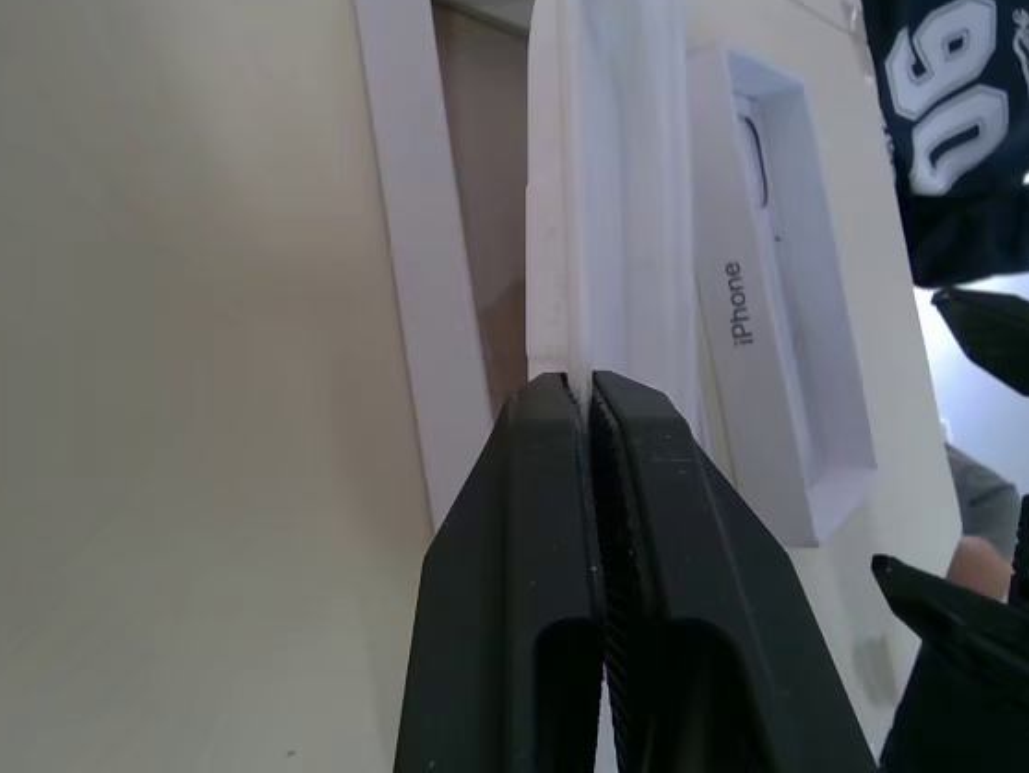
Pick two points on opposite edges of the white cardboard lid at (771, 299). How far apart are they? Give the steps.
Actual span ≈ 19.3 cm
Opposite edges: (730, 51), (812, 547)
Apparent span = √((812 − 730)² + (547 − 51)²) = 503 px
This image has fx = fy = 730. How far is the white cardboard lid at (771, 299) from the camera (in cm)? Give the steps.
Depth = focal length × actual span ÷ apparent span = 730 × 19.3 ÷ 503 = 28.0 cm
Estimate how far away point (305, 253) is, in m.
0.15
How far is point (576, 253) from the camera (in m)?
0.10
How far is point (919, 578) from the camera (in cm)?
17.0
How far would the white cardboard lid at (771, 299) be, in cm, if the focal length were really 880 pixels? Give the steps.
Depth = focal length × actual span ÷ apparent span = 880 × 19.3 ÷ 503 = 33.8 cm
